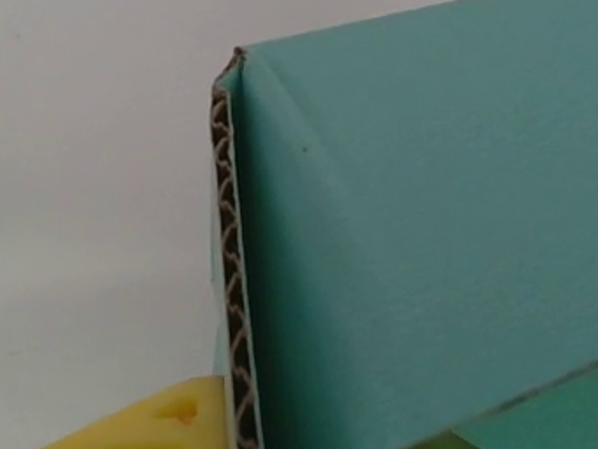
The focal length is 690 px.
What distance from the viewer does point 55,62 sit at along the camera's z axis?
29.3 cm

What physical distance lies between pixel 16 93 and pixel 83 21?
0.151 feet

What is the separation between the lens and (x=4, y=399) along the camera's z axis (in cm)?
25.5

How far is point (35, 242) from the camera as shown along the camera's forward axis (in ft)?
0.892

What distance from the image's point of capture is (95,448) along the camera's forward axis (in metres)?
0.081

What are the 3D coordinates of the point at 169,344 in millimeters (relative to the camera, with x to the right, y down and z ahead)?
(-51, 47, 274)

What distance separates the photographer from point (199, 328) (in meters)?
0.278

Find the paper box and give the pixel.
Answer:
[521,195]

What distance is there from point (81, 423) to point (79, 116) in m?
0.125

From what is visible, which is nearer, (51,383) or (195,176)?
(51,383)

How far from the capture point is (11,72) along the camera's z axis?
288 millimetres

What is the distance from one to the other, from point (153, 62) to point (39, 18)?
0.182 feet

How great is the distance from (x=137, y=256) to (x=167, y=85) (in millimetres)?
79

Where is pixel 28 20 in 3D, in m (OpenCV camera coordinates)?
(-0.122, -0.092, 0.296)

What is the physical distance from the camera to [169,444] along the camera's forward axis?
0.081 m

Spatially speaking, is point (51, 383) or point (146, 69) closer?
point (51, 383)

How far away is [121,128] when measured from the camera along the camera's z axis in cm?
29.3
